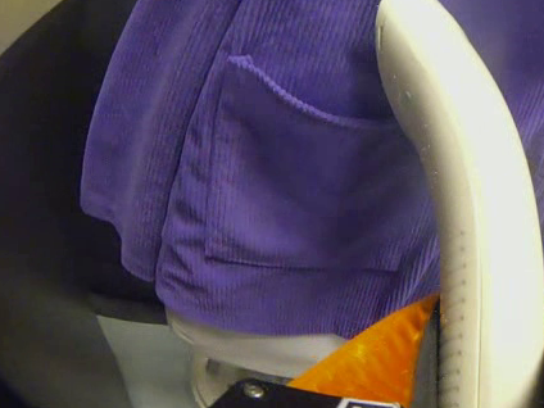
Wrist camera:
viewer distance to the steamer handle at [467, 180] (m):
0.109
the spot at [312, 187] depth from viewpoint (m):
0.264
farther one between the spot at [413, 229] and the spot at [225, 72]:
spot at [413, 229]
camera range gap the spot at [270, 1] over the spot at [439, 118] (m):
0.071
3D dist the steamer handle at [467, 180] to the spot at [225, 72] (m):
0.153
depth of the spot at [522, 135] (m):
0.217
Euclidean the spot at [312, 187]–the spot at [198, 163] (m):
0.073
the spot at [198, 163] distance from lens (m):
0.249
